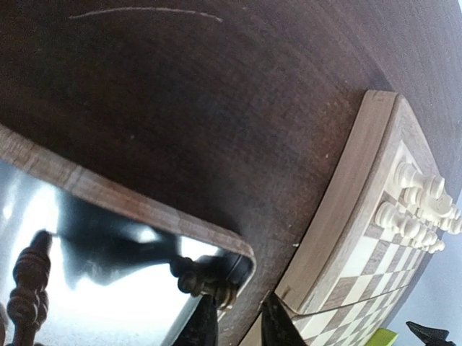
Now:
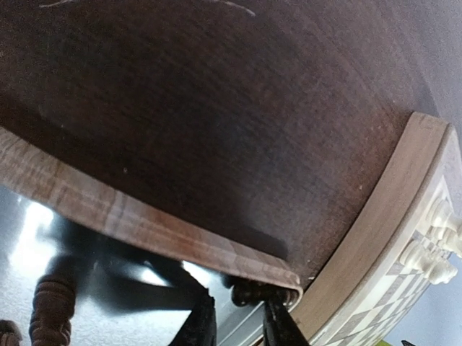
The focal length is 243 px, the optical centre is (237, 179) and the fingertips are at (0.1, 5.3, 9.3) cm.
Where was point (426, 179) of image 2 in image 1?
[383, 141]
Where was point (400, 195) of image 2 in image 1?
[363, 159]
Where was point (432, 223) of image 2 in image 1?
[399, 184]
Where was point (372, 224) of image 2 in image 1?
[342, 187]
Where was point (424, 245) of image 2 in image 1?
[400, 210]
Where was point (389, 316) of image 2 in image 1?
[382, 292]
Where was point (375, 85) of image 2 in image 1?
[326, 68]
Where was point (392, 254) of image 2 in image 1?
[364, 211]
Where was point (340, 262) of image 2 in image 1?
[319, 225]
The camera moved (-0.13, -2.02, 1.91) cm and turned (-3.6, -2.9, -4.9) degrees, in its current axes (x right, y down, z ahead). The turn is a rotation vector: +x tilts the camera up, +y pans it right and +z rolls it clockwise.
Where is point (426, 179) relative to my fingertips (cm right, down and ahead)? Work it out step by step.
Match in image 1: (383, 141)
Lens distortion: too large to triangulate
Depth ~ 9.0 cm
Right of the camera ~ 8.8 cm
Down from the camera ~ 0.0 cm
From the fingertips = (right, down, depth) - fingertips = (8.8, 0.0, 9.0) - (0.1, 5.3, 9.3) = (8.7, -5.3, -0.3) cm
If I closed now, would that point be between the fingertips? no
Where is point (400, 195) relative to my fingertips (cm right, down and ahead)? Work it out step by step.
Match in image 1: (363, 159)
Lens distortion: too large to triangulate
Depth ~ 9.8 cm
Right of the camera ~ 7.8 cm
Down from the camera ~ 0.8 cm
From the fingertips = (right, down, depth) - fingertips = (7.8, 0.8, 9.8) - (0.1, 5.3, 9.3) = (7.7, -4.5, 0.5) cm
If I closed now, would that point be between the fingertips? no
